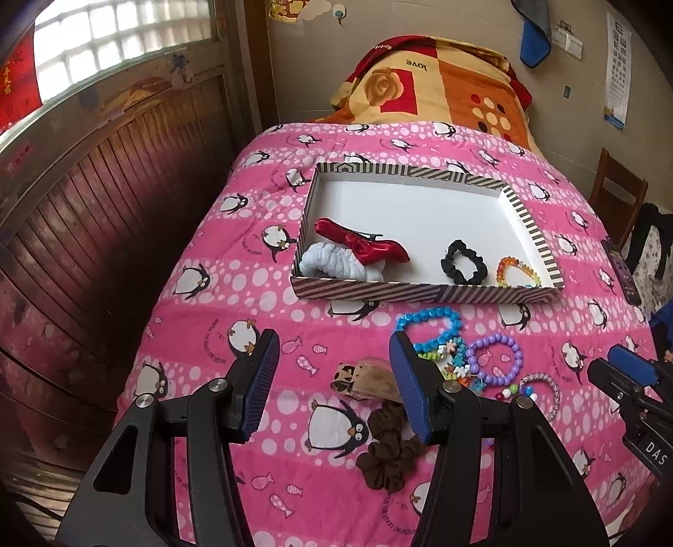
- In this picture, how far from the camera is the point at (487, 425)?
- About 2.4 in from the camera.
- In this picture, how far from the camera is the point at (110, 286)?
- About 11.4 in from the camera.
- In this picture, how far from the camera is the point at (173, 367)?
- About 8.6 in from the camera.
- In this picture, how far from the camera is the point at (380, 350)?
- About 9.2 in from the camera.
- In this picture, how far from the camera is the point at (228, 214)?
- About 13.7 in from the camera.
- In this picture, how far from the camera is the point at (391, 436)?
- About 6.8 in from the camera.
